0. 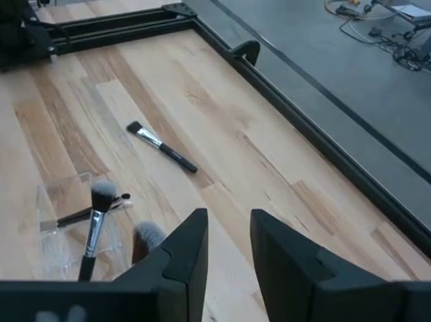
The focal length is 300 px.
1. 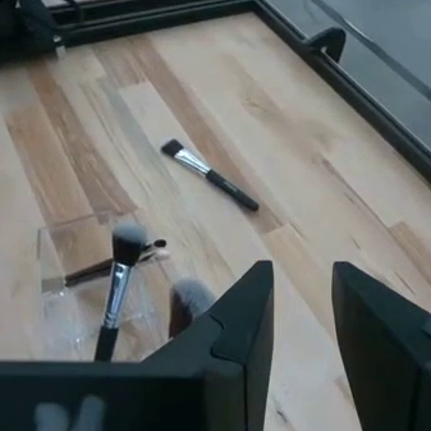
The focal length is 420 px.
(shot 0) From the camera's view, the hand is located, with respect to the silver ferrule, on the right.
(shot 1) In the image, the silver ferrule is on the left.
